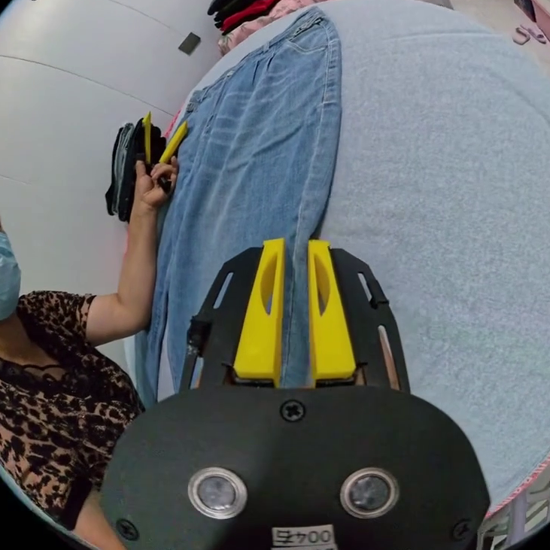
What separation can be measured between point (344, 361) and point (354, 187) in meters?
0.133

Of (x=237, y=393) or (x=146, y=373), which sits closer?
(x=237, y=393)

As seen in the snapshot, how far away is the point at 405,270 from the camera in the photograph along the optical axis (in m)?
0.120

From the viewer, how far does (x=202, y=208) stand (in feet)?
0.953

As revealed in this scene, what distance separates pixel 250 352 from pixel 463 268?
0.129m

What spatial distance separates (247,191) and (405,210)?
0.557 feet

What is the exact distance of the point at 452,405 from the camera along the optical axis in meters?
0.089

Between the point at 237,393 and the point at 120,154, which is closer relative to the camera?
the point at 237,393

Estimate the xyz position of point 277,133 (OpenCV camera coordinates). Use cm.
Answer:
(0.0, -15.9, 20.3)

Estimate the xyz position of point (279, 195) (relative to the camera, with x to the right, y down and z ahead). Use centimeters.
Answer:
(0.4, -7.6, 19.2)

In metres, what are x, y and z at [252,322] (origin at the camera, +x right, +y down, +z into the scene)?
(-0.009, 0.018, 0.078)

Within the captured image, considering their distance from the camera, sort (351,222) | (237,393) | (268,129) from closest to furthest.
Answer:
1. (237,393)
2. (351,222)
3. (268,129)

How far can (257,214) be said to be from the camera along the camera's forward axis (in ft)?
0.691

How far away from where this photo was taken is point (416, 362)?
11.0 cm

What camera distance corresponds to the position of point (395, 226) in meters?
0.125

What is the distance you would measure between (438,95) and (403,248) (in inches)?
5.44

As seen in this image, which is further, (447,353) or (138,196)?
(138,196)

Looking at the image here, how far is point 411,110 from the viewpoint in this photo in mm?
112

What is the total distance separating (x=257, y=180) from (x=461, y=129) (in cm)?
20.1

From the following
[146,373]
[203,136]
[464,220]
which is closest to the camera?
[464,220]

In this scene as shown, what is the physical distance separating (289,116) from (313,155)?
0.267 feet

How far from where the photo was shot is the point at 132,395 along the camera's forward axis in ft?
1.233

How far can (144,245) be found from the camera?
1.405 ft
